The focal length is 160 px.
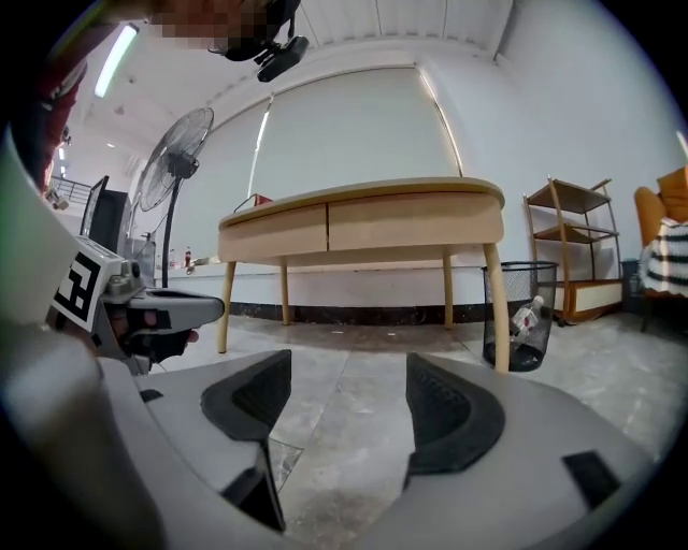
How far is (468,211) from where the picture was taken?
27.6 centimetres

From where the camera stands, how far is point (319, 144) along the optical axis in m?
1.13

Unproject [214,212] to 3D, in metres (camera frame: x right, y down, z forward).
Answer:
(-1.407, -0.660, 1.401)

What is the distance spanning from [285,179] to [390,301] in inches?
48.72

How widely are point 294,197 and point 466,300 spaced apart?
0.85 meters

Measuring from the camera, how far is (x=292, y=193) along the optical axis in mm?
1164

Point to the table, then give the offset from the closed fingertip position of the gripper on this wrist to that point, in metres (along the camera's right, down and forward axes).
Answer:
[366,226], offset (0.052, -0.153, 0.225)

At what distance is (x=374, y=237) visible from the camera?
32.8cm

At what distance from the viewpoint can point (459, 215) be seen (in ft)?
0.93

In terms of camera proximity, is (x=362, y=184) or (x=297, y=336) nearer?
(x=362, y=184)

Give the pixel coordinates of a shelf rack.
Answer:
(576, 248)

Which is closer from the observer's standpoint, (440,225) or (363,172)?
(440,225)

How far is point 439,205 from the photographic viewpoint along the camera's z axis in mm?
292

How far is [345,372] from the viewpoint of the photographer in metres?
0.38

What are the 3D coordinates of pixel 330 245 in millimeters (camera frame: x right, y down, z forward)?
(-32, -61, 352)

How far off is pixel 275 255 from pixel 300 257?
0.07 meters

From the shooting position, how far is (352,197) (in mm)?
331

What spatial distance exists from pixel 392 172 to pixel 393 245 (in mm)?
967

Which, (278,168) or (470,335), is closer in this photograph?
(470,335)
